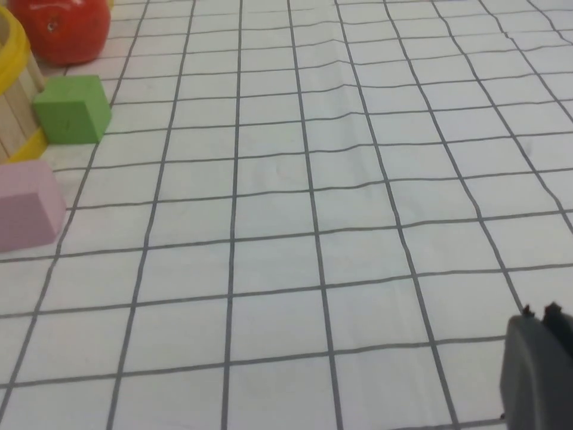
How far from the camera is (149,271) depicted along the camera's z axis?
297 mm

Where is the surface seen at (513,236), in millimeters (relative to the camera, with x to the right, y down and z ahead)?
(126, 12, 293)

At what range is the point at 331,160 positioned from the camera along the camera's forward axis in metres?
0.359

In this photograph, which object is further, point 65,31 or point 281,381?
point 65,31

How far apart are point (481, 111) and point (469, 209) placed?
110mm

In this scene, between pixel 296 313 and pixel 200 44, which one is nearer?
pixel 296 313

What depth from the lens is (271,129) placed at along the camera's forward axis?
0.391m

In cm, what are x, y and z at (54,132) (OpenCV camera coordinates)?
(-15.9, -5.7, 38.8)

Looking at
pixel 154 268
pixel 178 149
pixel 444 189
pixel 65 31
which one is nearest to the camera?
pixel 154 268

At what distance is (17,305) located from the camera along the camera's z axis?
0.943ft

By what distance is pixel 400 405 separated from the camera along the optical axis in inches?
8.94

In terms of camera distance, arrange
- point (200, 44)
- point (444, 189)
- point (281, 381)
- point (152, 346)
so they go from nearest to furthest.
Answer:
1. point (281, 381)
2. point (152, 346)
3. point (444, 189)
4. point (200, 44)

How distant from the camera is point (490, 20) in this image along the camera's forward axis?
1.632 ft

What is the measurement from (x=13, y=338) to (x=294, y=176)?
0.584 feet

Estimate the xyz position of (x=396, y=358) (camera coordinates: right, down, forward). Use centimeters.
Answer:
(5.0, 6.6, 24.4)

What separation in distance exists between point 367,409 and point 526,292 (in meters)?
0.103

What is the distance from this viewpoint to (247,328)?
264 millimetres

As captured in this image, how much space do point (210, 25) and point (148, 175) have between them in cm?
23.2

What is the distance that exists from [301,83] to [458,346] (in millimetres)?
263

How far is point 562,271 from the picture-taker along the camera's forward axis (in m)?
0.272

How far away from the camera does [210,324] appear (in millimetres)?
268

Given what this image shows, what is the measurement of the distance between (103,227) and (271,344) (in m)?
0.133
